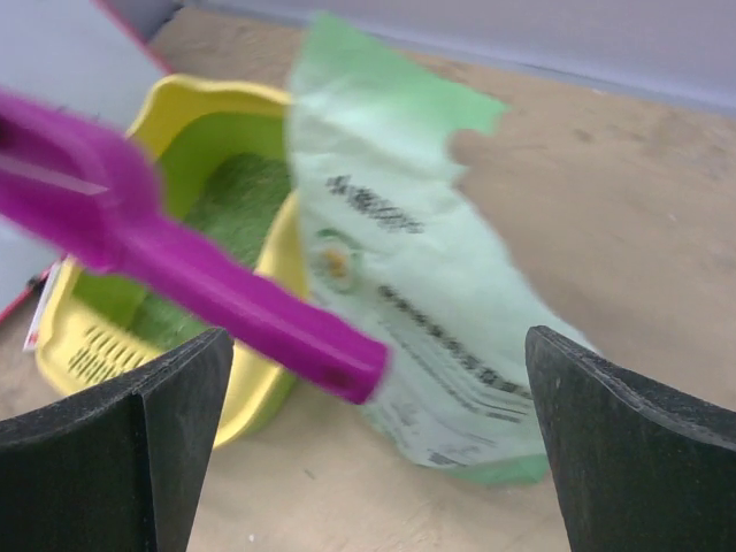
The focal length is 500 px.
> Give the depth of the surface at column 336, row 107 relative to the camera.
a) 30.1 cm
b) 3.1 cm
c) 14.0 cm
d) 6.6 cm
a
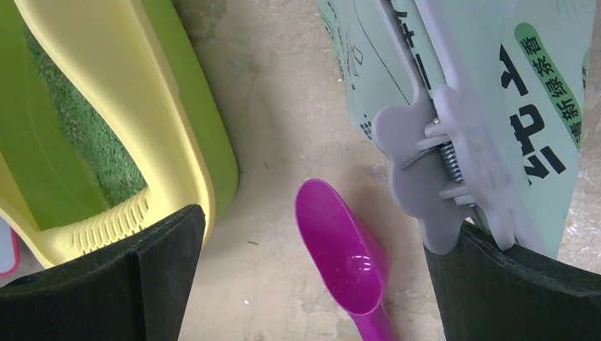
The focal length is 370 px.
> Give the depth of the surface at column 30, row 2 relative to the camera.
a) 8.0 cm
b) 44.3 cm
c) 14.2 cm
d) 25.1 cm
d
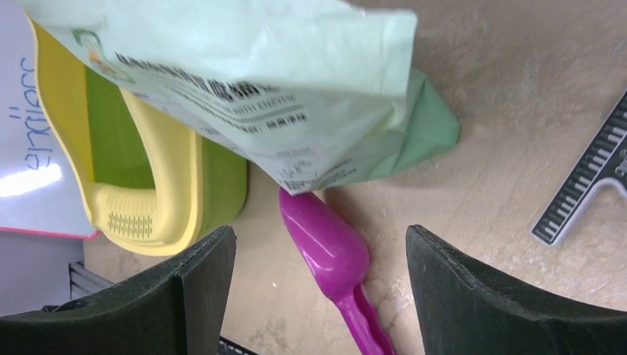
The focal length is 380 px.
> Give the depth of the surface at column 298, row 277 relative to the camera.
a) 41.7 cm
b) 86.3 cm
a
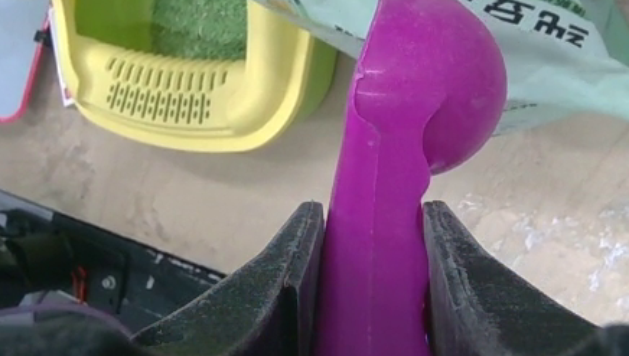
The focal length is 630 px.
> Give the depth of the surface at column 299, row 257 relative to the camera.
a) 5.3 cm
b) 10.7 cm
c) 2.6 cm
b
